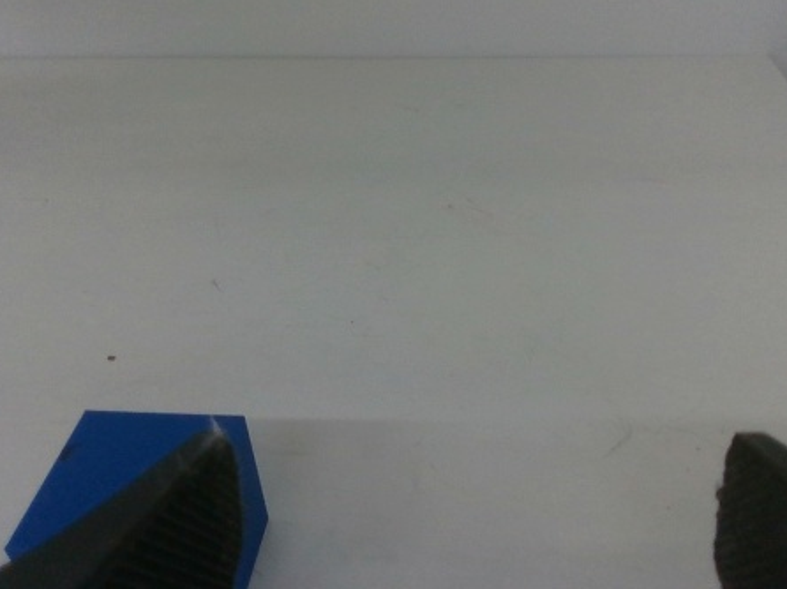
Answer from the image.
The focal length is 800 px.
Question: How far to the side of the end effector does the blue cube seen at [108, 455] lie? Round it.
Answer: left by 11 cm

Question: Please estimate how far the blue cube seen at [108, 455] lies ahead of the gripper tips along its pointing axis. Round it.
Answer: 11 cm

